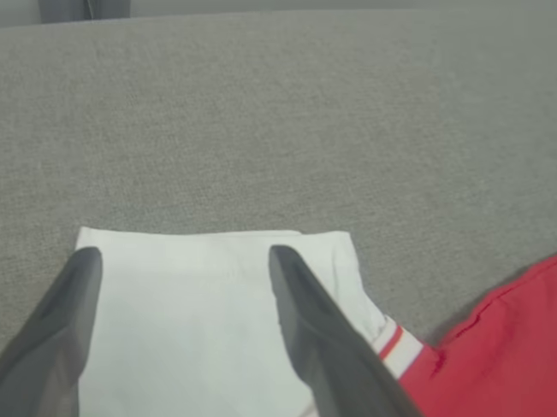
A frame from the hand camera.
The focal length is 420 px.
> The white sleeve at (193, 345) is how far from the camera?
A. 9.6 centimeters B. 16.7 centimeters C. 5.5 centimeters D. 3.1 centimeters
B
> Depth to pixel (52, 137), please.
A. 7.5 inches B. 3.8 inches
A
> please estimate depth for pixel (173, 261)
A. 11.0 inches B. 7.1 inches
B
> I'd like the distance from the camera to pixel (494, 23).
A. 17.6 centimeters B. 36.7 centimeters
B
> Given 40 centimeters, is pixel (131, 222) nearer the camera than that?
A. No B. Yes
B
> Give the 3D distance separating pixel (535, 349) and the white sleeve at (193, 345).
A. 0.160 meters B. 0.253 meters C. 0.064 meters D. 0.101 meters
A
